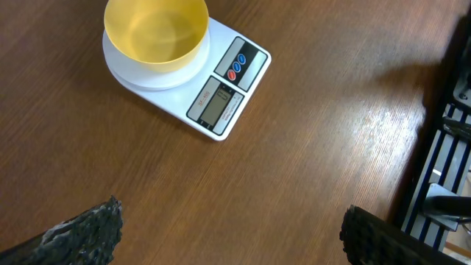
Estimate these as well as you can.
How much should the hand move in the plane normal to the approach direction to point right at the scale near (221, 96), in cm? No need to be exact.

Aligning the claw with the scale near (221, 96) in gripper coordinates takes 2 centimeters left and 3 centimeters down.

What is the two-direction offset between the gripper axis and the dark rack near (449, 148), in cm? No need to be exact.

The alignment correction needed for the dark rack near (449, 148) in the end effector's frame is 31 centimeters right and 10 centimeters down.

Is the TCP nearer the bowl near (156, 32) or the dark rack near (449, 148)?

For the bowl near (156, 32) versus the dark rack near (449, 148), the item nearer the tool tip is the bowl.

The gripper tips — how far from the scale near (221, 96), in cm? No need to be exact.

The scale near (221, 96) sits 25 centimeters from the gripper's fingertips.

